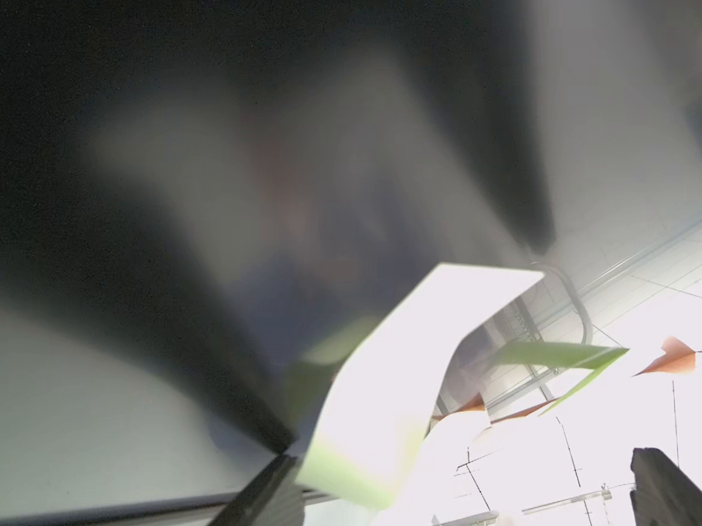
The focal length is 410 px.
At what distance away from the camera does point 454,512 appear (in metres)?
0.688

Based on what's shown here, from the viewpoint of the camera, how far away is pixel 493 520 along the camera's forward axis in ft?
1.893

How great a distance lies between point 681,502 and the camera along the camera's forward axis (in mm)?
68

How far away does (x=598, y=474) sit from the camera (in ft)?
1.940

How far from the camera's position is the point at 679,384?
471mm

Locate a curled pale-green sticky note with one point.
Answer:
(404, 363)

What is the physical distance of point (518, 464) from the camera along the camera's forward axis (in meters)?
0.601

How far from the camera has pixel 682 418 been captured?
0.502m
